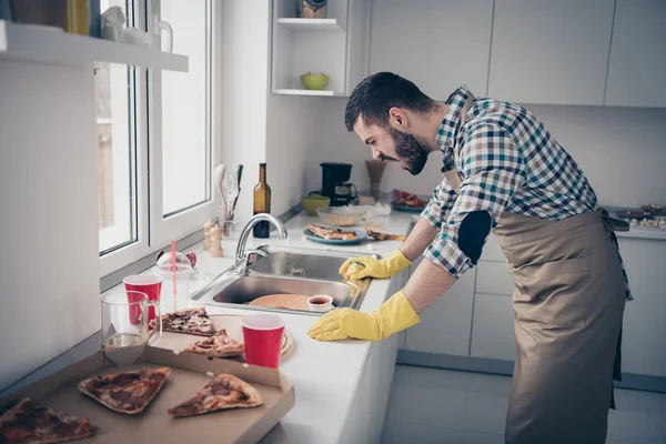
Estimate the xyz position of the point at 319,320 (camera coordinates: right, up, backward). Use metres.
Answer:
(-0.04, -0.26, -1.53)

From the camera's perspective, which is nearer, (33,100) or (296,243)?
(33,100)

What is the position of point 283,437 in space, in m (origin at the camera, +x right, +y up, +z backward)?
(-0.09, -0.37, -1.01)

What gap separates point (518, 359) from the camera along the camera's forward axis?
1.94 metres

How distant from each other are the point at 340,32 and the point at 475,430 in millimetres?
1949

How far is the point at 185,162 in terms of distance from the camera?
2432 mm

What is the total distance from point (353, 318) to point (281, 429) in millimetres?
466

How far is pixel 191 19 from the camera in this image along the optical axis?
2.38m

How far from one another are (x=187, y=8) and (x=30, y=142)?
1468 mm

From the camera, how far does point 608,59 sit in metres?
3.01

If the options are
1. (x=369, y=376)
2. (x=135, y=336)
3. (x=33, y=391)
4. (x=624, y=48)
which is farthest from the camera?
(x=624, y=48)

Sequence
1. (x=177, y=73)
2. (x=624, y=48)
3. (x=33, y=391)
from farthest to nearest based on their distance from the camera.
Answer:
(x=624, y=48) > (x=177, y=73) > (x=33, y=391)

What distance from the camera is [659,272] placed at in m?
2.94

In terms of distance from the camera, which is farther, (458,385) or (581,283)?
(458,385)

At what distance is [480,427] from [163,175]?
5.80 feet

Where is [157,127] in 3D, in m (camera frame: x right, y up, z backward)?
(-0.60, 0.32, -1.99)

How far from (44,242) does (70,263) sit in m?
0.09

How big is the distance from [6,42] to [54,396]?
61cm

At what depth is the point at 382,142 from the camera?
1879mm

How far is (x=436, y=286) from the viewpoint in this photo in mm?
1491

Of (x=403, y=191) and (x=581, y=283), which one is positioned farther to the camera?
(x=403, y=191)

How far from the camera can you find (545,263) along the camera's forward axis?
5.93 feet

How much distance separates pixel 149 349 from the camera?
116 centimetres
